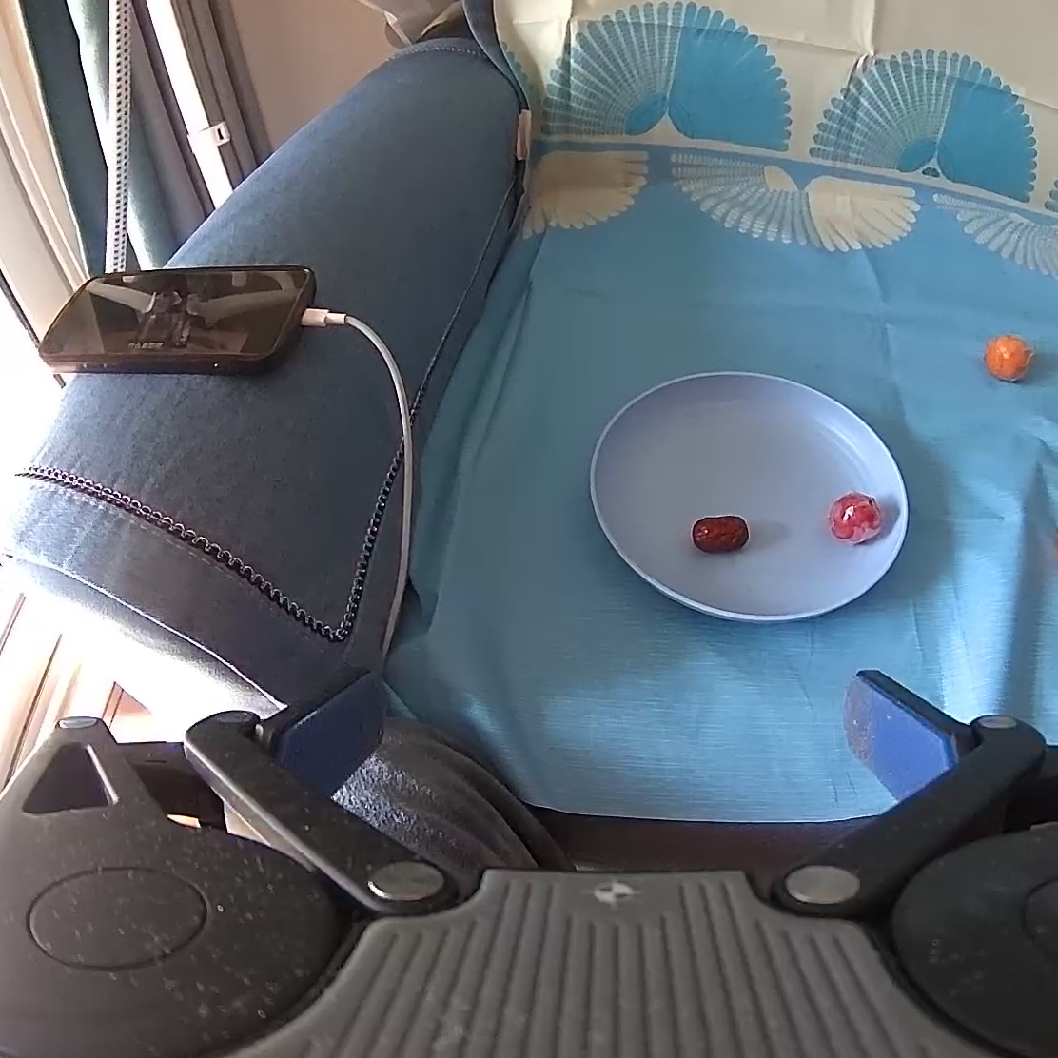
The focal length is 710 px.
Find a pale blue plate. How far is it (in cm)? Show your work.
Location: (735, 431)
Endpoints: (591, 497), (907, 497)
Size in the image = 907 − 591 = 316 px
Actual size ≈ 19.3 cm
Depth = focal length × actual size / size in the image = 710 × 19.3 / 316 = 43.4 cm
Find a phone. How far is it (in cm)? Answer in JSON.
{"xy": [179, 319], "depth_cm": 30.6}
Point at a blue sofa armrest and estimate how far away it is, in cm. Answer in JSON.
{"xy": [336, 184], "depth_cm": 41.7}
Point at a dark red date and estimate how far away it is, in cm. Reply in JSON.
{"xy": [718, 533], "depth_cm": 40.1}
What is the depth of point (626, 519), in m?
0.413
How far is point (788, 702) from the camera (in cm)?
35.7
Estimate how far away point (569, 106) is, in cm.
64.6
